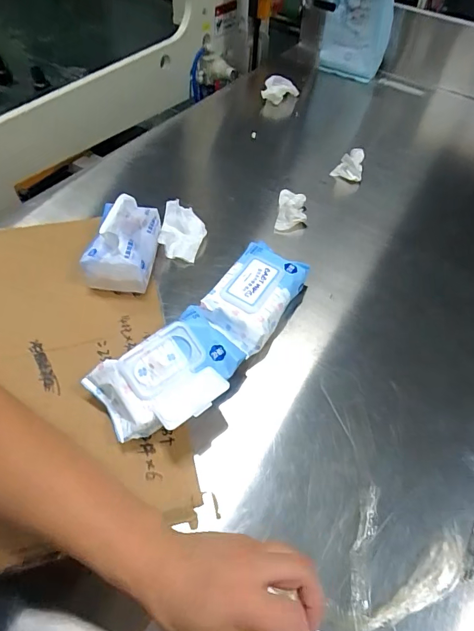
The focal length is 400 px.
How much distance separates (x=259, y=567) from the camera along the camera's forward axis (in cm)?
30.6

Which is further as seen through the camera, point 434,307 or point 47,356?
point 434,307

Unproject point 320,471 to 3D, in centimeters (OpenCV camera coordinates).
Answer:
(10.4, 19.3, 50.2)

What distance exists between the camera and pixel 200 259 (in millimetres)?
710

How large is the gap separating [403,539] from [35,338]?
54.0 cm

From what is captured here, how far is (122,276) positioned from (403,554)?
1.661ft

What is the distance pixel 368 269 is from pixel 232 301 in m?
0.281

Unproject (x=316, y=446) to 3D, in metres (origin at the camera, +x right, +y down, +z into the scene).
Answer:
(0.103, 0.167, 0.518)

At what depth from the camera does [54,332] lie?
0.594 m

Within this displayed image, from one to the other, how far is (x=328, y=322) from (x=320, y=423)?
17.4 centimetres

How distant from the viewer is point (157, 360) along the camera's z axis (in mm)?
504

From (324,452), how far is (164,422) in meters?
0.208

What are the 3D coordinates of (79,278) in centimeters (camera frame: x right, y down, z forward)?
(-25.0, -6.0, 64.9)

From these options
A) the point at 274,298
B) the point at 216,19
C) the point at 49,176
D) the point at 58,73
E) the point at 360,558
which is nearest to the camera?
the point at 360,558

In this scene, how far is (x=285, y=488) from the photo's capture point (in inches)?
19.11

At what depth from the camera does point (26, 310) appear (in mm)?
612

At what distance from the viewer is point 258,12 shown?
1.249 meters

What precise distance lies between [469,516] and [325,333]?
294mm

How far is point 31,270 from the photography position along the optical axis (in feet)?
2.153

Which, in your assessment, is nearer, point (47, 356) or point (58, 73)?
point (47, 356)

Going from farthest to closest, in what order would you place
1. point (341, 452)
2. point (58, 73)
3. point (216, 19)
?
point (58, 73), point (216, 19), point (341, 452)

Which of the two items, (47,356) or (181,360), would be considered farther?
(47,356)

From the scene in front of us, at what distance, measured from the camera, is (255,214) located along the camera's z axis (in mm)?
797
